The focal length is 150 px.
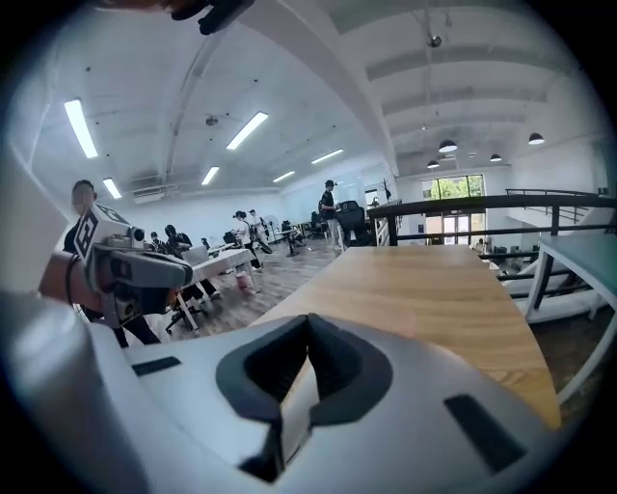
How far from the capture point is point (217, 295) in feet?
7.88

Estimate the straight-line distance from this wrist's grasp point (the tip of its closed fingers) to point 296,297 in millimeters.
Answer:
489

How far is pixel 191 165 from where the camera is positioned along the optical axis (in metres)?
3.61

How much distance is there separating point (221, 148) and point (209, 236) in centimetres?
318.2

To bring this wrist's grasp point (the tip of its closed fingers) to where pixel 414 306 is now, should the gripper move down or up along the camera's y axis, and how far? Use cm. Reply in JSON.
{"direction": "down", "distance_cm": 12.8}

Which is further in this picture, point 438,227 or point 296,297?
point 438,227

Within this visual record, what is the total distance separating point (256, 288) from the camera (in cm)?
232.2

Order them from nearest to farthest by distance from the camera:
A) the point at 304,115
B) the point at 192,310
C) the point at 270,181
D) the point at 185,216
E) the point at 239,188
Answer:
1. the point at 192,310
2. the point at 304,115
3. the point at 185,216
4. the point at 239,188
5. the point at 270,181

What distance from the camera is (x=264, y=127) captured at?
126.36 inches

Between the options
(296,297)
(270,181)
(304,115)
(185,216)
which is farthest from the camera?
(270,181)

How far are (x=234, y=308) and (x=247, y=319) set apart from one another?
0.45m

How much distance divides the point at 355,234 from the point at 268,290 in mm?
1737

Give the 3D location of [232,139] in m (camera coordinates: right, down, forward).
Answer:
(-1.438, -2.023, 2.233)

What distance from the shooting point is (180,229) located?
4.13 metres

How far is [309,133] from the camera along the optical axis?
156.83 inches

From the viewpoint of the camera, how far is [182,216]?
417.0 centimetres

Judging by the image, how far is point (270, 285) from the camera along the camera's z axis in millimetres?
2605

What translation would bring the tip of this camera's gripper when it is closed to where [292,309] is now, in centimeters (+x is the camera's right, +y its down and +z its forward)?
(-4.9, 17.6, 38.9)

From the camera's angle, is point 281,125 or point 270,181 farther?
point 270,181

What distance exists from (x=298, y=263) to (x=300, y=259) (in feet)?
1.16

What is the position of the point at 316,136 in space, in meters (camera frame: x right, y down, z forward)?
(0.285, -3.647, 4.210)

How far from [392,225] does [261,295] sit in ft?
6.93

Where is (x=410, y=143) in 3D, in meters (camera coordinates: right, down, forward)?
(4.145, -4.151, 4.470)

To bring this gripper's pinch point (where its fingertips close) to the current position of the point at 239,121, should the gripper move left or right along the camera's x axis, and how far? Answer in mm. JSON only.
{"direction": "left", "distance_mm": 1590}

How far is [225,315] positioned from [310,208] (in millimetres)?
5267

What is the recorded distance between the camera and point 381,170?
483.5 centimetres

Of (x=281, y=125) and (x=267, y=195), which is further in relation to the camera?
(x=267, y=195)
